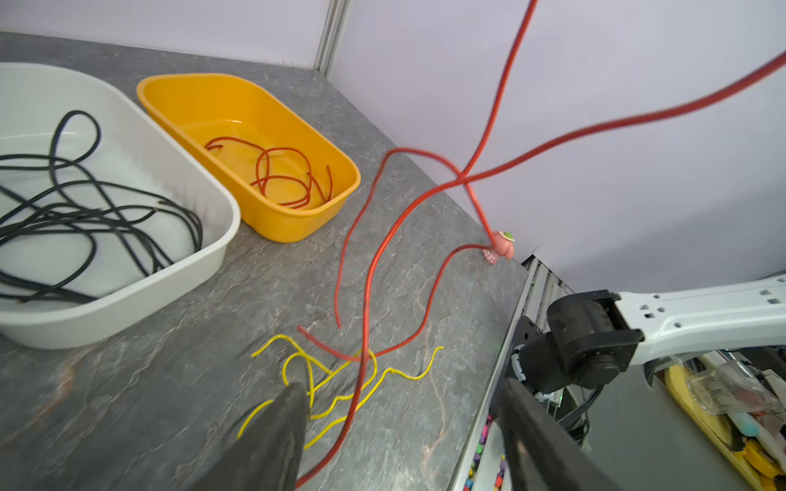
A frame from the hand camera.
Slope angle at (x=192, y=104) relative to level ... 81 degrees
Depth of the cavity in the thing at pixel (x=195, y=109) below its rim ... 62 millimetres
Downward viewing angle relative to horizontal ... 39 degrees
